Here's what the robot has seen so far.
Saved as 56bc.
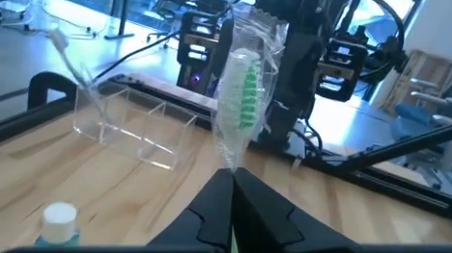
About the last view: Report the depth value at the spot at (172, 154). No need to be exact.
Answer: 52 cm
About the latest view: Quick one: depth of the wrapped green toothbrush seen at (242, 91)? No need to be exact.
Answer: 11 cm
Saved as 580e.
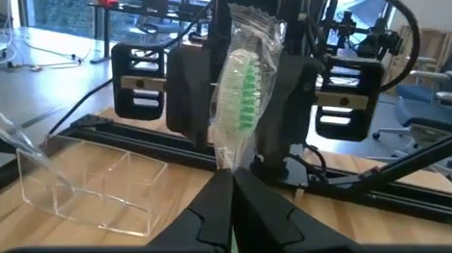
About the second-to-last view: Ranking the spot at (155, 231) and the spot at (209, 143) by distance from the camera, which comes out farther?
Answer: the spot at (209, 143)
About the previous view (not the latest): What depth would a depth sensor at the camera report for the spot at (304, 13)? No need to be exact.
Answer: 32 cm
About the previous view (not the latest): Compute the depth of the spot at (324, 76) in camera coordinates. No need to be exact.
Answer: 33 cm
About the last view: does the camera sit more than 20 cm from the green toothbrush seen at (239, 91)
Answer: no
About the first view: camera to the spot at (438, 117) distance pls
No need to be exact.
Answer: 210 cm
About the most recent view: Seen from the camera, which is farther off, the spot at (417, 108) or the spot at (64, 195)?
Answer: the spot at (417, 108)
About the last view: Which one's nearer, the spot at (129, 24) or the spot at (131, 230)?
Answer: the spot at (131, 230)
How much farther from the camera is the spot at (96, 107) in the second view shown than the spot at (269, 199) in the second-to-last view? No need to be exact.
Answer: 274 cm
